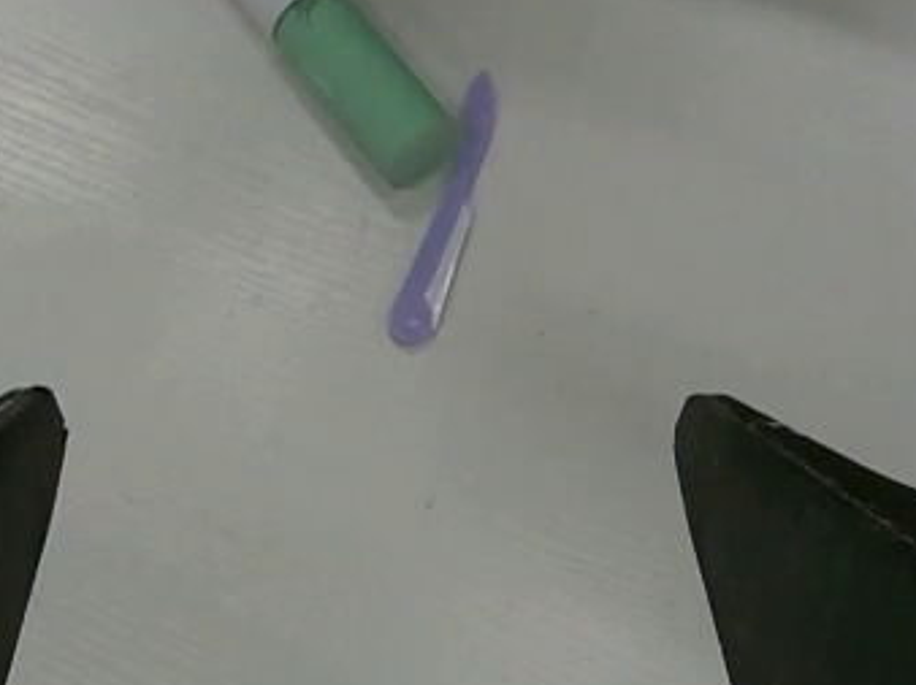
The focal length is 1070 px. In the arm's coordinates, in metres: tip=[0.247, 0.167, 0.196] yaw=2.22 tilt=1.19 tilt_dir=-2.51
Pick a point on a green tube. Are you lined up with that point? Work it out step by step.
Green tube: at (356, 74)
Going straight down, the gripper lands at: (350, 541)
Error right in the image ≈ 0.002 m
Error up in the image ≈ 0.149 m
Image right, in the arm's axes = (cos(yaw), sin(yaw)) = (cos(2.22), sin(2.22)) = (-0.605, 0.797)
Image up, in the arm's axes = (-sin(yaw), cos(yaw)) = (-0.797, -0.605)
Move = error right * image right + error up * image up = 0.002 * (-0.605, 0.797) + 0.149 * (-0.797, -0.605) = (-0.120, -0.089) m
Target = tip + move = (0.247, 0.167) + (-0.120, -0.089) = (0.127, 0.078) m
Distance to move = sqrt((-0.120)^2 + (-0.089)^2) = 0.149 m
Lined up (within 0.02 m)? 0.149 >= 0.02, so no
